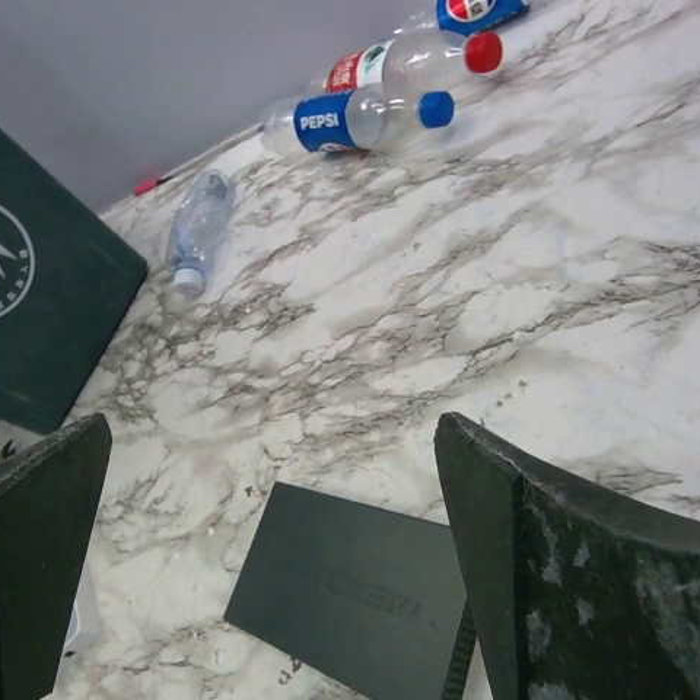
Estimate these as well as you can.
### From the fingertips, how far forward (along the gripper axis) is the blue cap? Reply in plain English.
The along-axis distance from the fingertips to the blue cap works out to 40.2 centimetres.

### Is the gripper currently to the right of the blue cap, so that it must move left? Return a boolean.
False

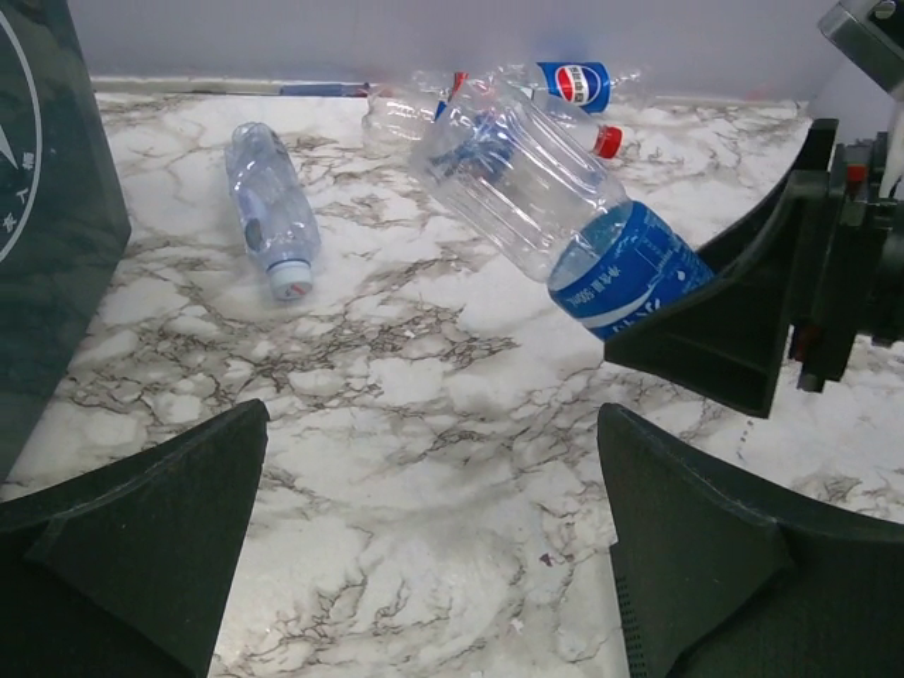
### From the fingertips, how far forward (along the gripper axis) is the bottle at pixel (280, 232)? Reply in plain English.
The along-axis distance from the fingertips to the bottle at pixel (280, 232) works out to 26.4 centimetres.

### Is the gripper currently to the right of the bottle at pixel (280, 232), so that it must move left? Return a boolean.
True

